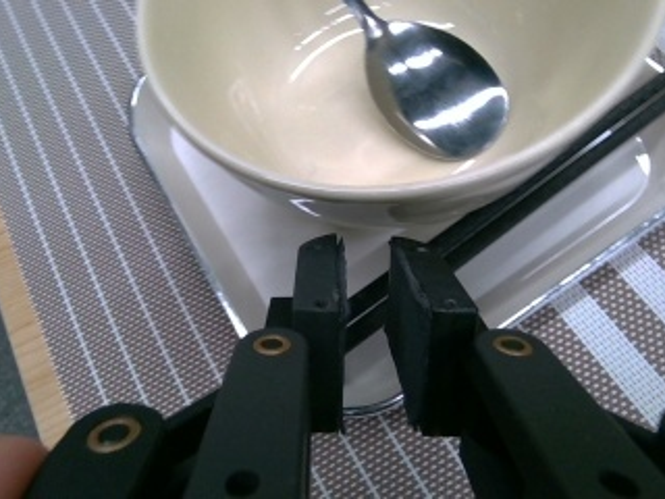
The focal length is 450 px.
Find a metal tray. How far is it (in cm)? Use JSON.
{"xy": [612, 215], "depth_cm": 14.2}
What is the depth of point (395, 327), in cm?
9.1
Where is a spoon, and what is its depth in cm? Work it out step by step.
Location: (433, 84)
Edges: (380, 108), (452, 36)
Apparent span = sqrt((452 - 380)**2 + (108 - 36)**2) = 102 px
Actual span ~ 3.0 cm
Depth = focal length * actual span / apparent span = 450 * 3.0 / 102 = 13.2 cm
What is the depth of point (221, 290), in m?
0.154
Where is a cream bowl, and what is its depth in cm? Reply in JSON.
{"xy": [318, 156], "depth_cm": 15.5}
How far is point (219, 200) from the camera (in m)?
0.167
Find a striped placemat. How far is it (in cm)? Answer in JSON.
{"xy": [71, 240], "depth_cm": 17.5}
